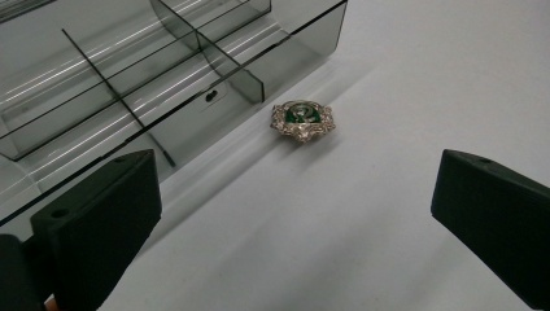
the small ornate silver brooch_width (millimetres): 32
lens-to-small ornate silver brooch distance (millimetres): 149
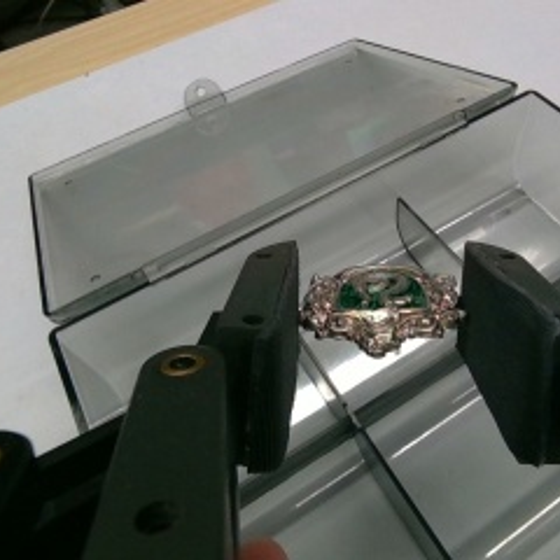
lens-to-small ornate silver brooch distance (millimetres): 95
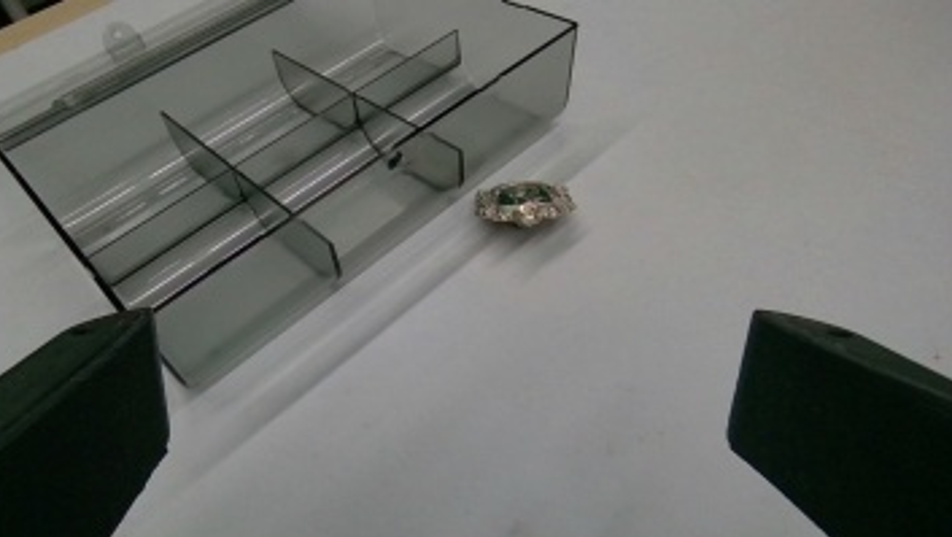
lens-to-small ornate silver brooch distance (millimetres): 203
